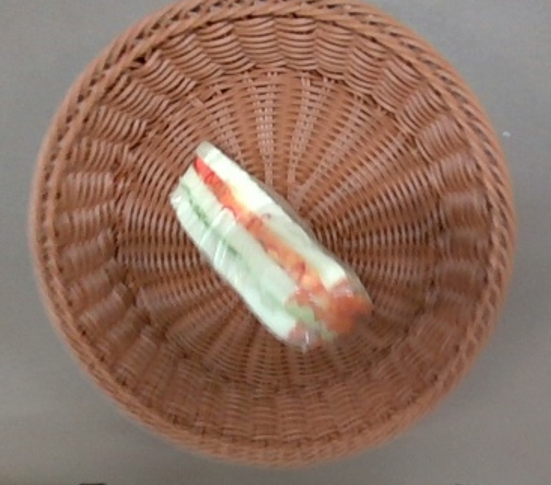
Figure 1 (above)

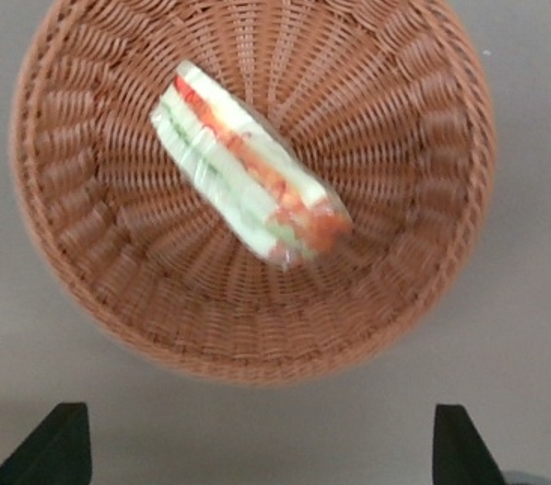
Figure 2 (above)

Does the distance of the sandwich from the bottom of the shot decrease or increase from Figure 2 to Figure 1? decrease
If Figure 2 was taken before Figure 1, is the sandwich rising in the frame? no
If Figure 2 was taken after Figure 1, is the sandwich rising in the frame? yes
